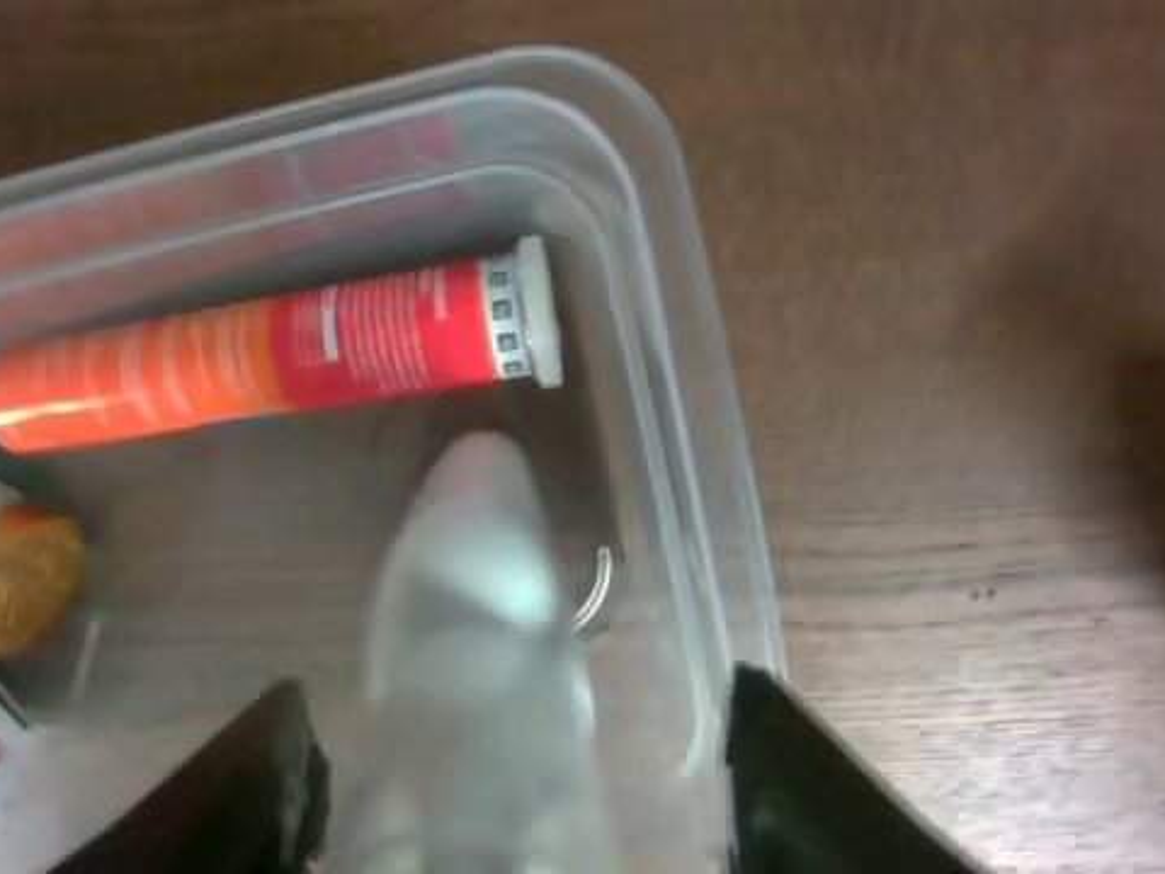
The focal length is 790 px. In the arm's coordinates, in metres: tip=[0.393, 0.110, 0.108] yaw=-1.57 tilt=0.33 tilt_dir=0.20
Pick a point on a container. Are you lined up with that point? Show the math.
Container: pixel (399, 173)
Spot straight below the gripper: (517, 520)
Offset right in the picture ≈ -0.031 m
Offset up in the picture ≈ 0.090 m
Picture right, in the arm's axes = (cos(yaw), sin(yaw)) = (cos(-1.57), sin(-1.57)) = (0.001, -1.000)
Picture up, in the arm's axes = (-sin(yaw), cos(yaw)) = (1.000, 0.001)
Move = offset right · picture right + offset up · picture up = -0.031 · (0.001, -1.000) + 0.090 · (1.000, 0.001) = (0.090, 0.031) m
New position = tip + move = (0.393, 0.110) + (0.090, 0.031) = (0.483, 0.141) m
Distance to move = √(0.090² + 0.031²) = 0.095 m
Lined up (within 0.02 m)? 0.095 ≥ 0.02, so no
